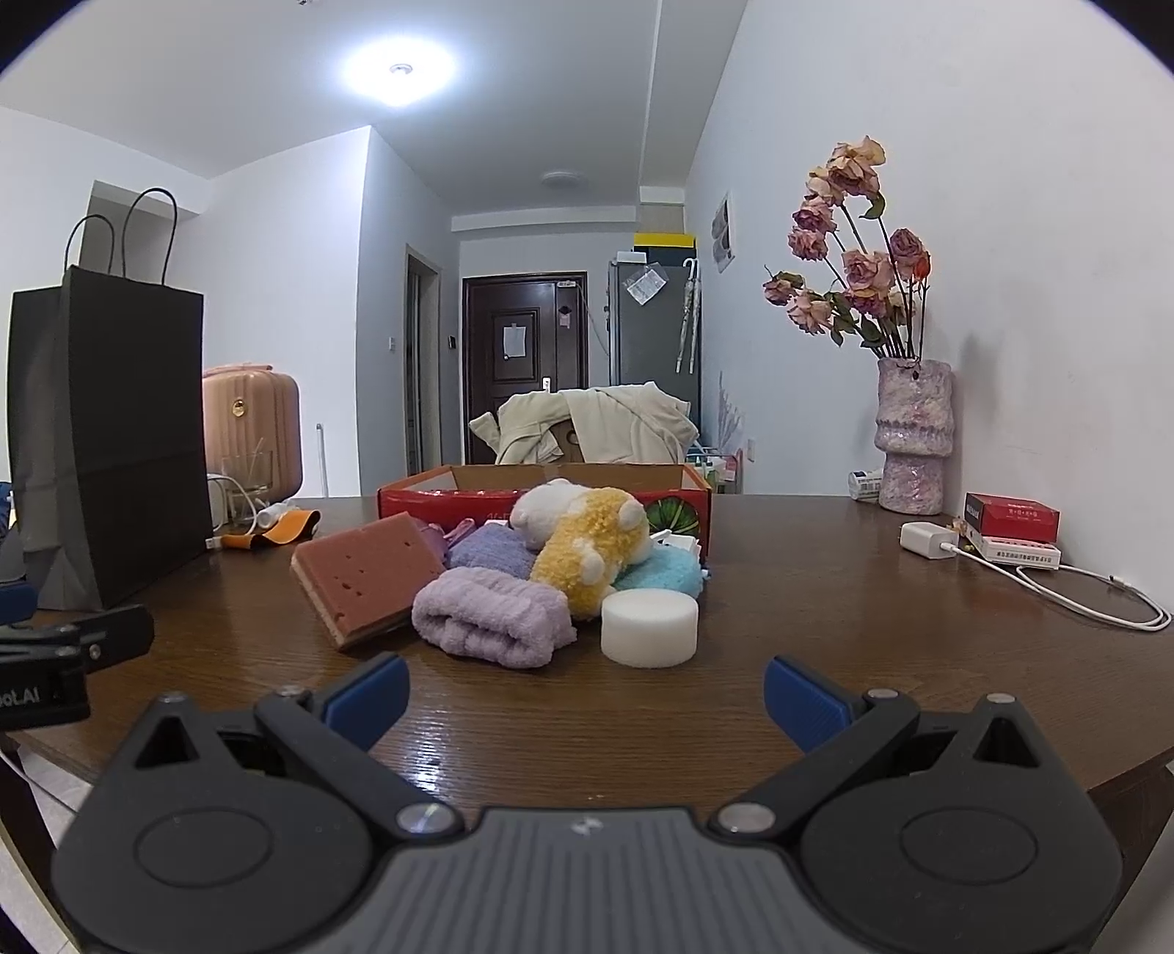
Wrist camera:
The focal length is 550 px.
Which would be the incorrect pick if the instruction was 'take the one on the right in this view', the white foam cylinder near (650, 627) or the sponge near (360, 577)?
The sponge
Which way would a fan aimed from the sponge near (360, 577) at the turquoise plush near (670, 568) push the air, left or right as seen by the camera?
Right
